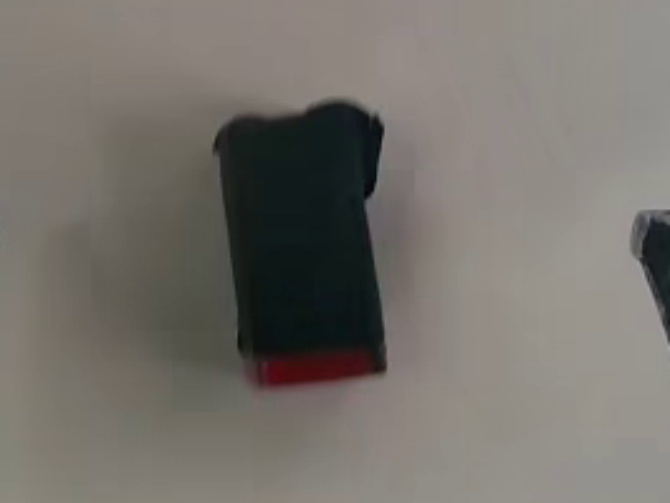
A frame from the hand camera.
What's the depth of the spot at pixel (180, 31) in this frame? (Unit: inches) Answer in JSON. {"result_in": 4.9}
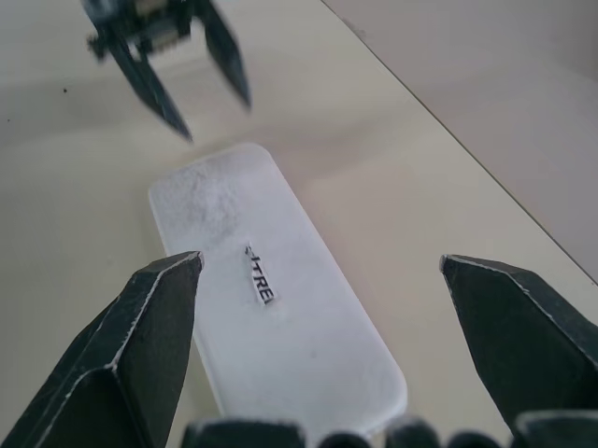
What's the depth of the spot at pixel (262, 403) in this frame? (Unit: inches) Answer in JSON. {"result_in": 7.6}
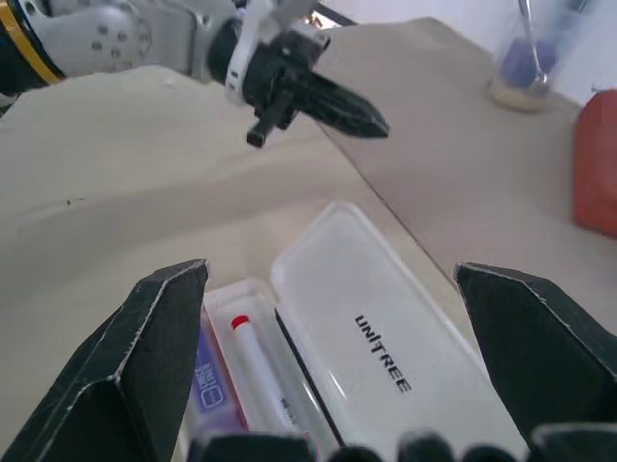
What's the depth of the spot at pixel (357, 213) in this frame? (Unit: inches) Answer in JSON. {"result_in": 10.3}
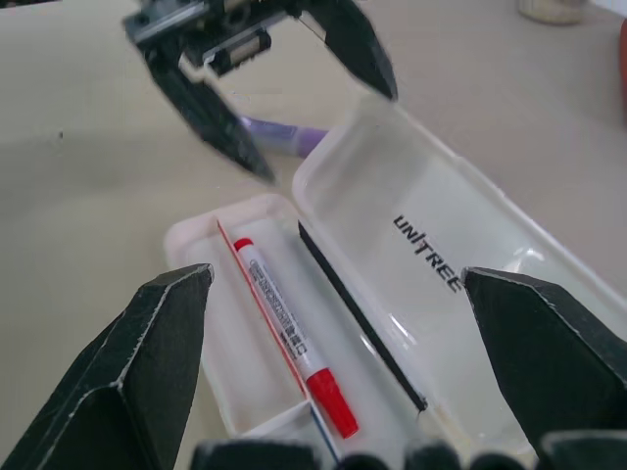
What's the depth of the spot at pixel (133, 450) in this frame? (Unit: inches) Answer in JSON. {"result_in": 2.5}
